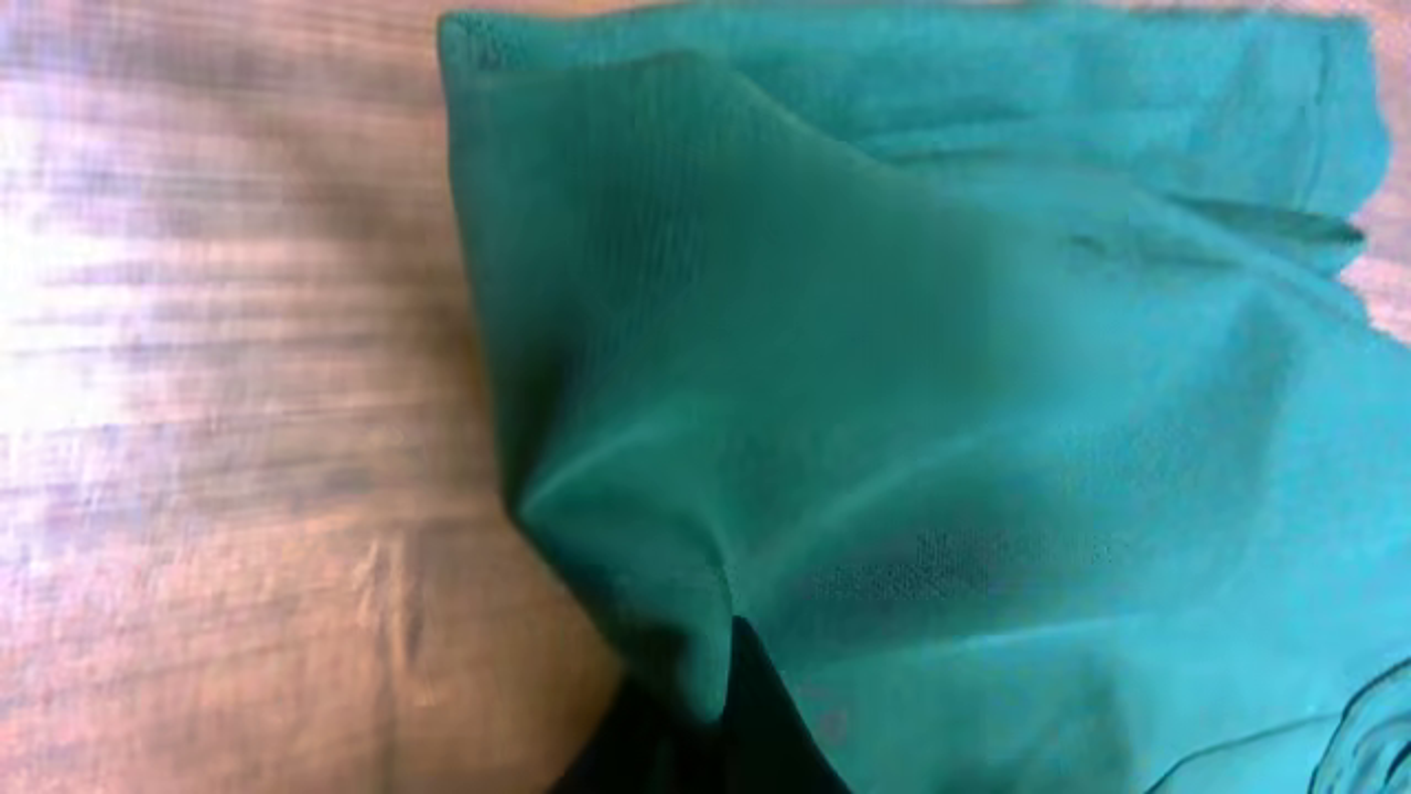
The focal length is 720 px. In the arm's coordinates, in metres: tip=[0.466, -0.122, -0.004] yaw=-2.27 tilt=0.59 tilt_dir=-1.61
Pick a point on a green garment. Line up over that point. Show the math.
Green garment: at (953, 384)
Going straight down, the gripper lands at: (674, 629)
Offset right in the image ≈ 0.050 m
Offset up in the image ≈ 0.033 m
Image right, in the arm's axes = (cos(yaw), sin(yaw)) = (cos(-2.27), sin(-2.27)) = (-0.644, -0.765)
Image up, in the arm's axes = (-sin(yaw), cos(yaw)) = (0.765, -0.644)
Move = offset right × image right + offset up × image up = 0.050 × (-0.644, -0.765) + 0.033 × (0.765, -0.644) = (-0.007, -0.060) m
Target = tip + move = (0.466, -0.122) + (-0.007, -0.060) = (0.459, -0.182) m
Distance to move = √((-0.007)² + (-0.060)²) = 0.060 m
Lined up to begin with (within 0.02 m)? 0.060 ≥ 0.02, so no
